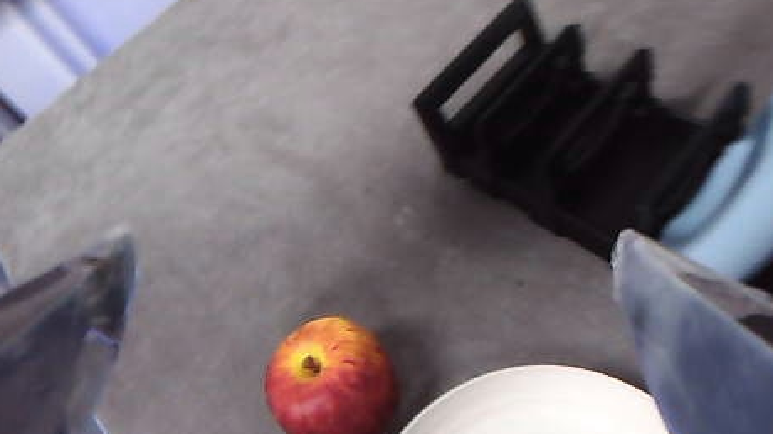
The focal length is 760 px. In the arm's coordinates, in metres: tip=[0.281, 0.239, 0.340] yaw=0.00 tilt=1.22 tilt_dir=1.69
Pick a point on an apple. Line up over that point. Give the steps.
Apple: at (326, 382)
Spot straight below the gripper: below the picture
Error right in the picture ≈ -0.110 m
Error up in the picture ≈ 0.124 m
Picture right, in the arm's axes = (cos(yaw), sin(yaw)) = (cos(0.00), sin(0.00)) = (1.000, 0.000)
Picture up, in the arm's axes = (-sin(yaw), cos(yaw)) = (0.000, 1.000)
Move = error right * picture right + error up * picture up = -0.110 * (1.000, 0.000) + 0.124 * (0.000, 1.000) = (-0.110, 0.124) m
New position = tip + move = (0.281, 0.239) + (-0.110, 0.124) = (0.171, 0.363) m
Distance to move = sqrt((-0.110)^2 + 0.124^2) = 0.166 m
Lined up before the move (within 0.02 m)? 0.166 >= 0.02, so no
